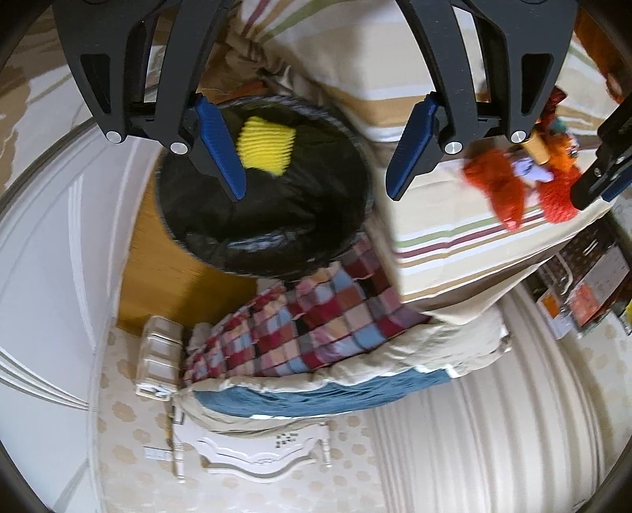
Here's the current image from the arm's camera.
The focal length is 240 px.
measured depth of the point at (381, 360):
51.5 cm.
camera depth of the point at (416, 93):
13.3 cm.
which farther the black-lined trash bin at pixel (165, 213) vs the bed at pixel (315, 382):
The bed.
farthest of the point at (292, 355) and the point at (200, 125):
The point at (292, 355).
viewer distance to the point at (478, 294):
36.4 cm.
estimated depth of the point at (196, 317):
153.6 cm.
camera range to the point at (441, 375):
94.7 cm.
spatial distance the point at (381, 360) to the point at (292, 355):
31.0 cm.
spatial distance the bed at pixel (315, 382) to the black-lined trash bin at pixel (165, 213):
57.4 cm.
